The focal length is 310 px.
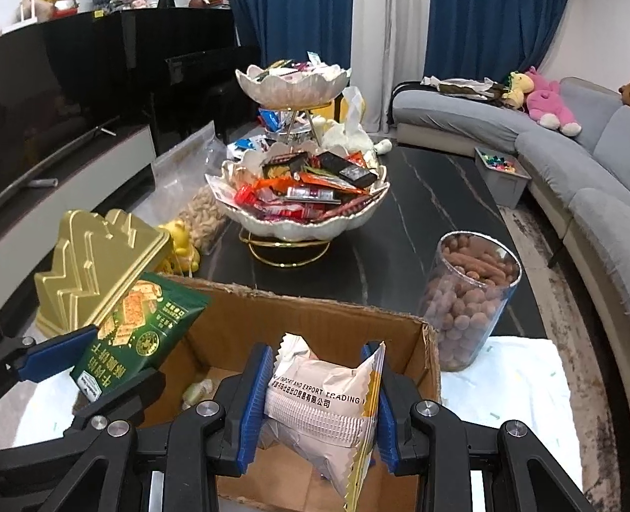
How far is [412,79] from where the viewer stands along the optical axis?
208.9cm

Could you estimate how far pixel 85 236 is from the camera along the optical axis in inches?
10.79

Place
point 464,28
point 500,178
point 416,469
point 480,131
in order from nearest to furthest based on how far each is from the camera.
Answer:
point 416,469 → point 500,178 → point 480,131 → point 464,28

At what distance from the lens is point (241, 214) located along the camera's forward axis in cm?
40.0

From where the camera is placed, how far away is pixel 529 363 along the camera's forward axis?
1.049ft

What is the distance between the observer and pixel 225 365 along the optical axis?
0.319 metres

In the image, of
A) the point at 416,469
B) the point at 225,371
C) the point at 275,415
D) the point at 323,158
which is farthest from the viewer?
the point at 323,158

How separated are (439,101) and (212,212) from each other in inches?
61.57

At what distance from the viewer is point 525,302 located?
1.370ft

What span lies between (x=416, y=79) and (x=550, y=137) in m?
1.203

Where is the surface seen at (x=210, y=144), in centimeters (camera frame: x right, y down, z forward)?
(-20.6, -22.0, 55.4)

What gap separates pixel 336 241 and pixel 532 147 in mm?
1371

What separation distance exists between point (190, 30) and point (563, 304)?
2659 mm

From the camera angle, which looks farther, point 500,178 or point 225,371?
point 500,178

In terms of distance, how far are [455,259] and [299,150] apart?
1.235ft

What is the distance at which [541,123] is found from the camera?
1.470 metres

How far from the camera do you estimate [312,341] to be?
251mm

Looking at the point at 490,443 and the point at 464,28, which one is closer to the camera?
the point at 490,443

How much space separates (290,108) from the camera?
454mm

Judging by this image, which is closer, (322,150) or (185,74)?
(322,150)

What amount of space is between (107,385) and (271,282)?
350mm

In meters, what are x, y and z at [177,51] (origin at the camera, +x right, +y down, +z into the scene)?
(-0.924, -1.382, 1.586)

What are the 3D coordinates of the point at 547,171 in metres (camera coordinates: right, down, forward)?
(1.041, -0.389, 1.055)
